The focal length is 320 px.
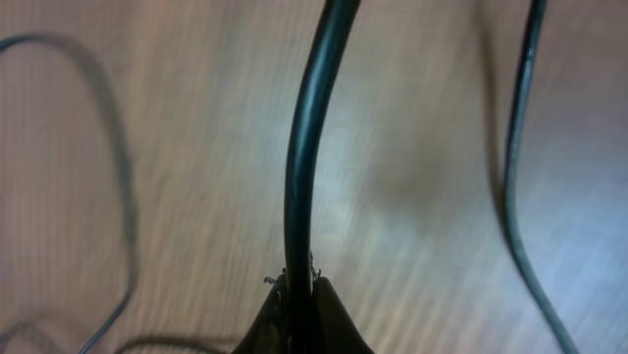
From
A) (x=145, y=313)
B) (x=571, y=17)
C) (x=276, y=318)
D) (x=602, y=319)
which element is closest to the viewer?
(x=276, y=318)

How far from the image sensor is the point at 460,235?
0.156 meters

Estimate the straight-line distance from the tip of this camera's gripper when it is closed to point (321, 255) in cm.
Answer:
8.5

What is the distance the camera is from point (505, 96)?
0.138m

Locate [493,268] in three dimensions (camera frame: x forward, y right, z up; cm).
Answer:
(15.5, 8.9, -4.6)

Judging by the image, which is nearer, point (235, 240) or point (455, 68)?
point (455, 68)

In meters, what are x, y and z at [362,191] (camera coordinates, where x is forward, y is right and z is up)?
(0.164, 0.026, -0.008)

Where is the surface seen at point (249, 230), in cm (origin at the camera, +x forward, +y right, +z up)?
(18.8, -3.6, -3.2)

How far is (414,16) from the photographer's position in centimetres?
14.1

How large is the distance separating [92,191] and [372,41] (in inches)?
8.05

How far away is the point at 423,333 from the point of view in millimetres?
172

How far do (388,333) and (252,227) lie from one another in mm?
98

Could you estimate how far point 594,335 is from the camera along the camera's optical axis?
0.149 meters

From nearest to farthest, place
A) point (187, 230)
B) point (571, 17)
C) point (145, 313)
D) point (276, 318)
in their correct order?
point (276, 318) < point (571, 17) < point (187, 230) < point (145, 313)

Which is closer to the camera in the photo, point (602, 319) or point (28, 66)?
point (602, 319)

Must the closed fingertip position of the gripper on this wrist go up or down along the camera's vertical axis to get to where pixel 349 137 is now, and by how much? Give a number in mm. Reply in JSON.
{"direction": "up", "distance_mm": 54}

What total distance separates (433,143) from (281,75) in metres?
0.082

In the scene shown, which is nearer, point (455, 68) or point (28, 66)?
point (455, 68)

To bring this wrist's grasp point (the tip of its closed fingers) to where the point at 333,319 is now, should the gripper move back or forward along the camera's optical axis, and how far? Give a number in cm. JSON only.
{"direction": "back", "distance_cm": 2.9}

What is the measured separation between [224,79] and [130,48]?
0.209 ft

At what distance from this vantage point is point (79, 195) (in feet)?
0.723

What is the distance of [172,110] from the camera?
0.185 meters

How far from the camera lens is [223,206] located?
0.190 m

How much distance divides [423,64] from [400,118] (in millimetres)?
26

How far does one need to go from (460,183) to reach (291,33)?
109 mm

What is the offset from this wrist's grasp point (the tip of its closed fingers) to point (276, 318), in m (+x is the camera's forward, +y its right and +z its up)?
(-0.029, -0.007, 0.005)

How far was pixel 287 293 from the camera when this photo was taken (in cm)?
7.9
